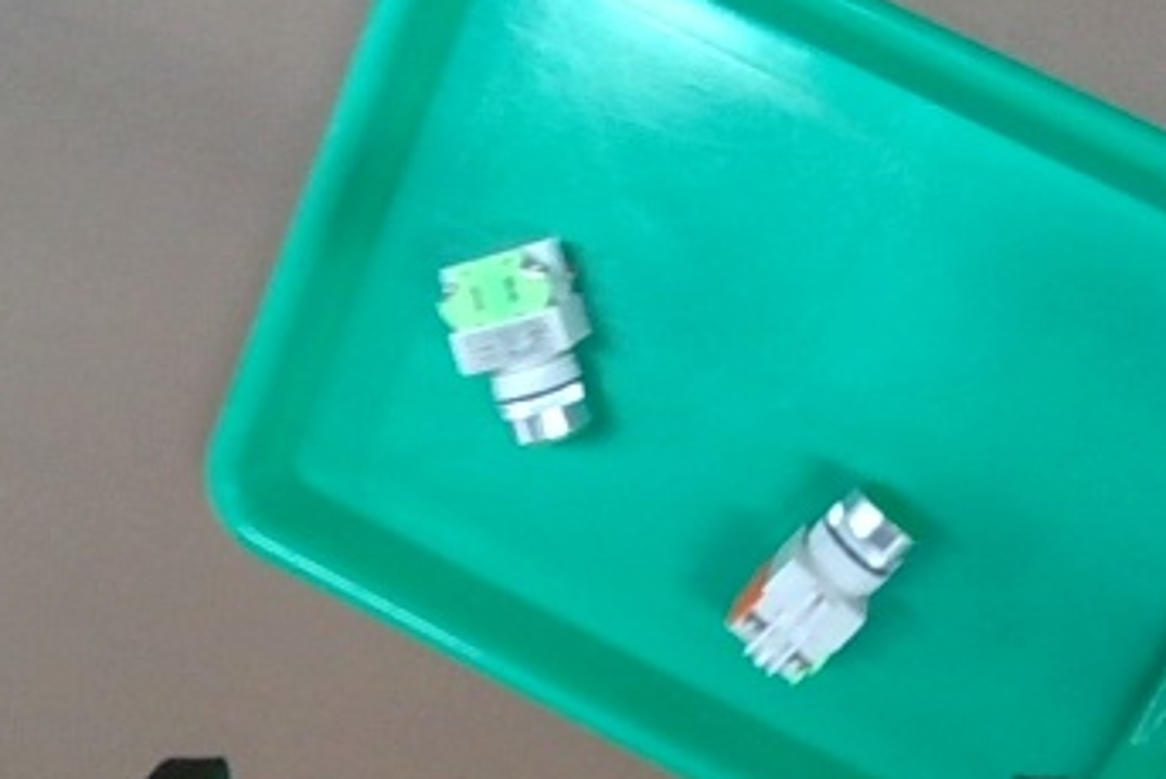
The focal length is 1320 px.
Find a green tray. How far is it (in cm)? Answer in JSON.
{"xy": [1137, 379], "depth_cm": 41.2}
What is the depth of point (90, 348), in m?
0.472
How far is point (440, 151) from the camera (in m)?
0.436
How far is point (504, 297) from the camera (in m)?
0.412
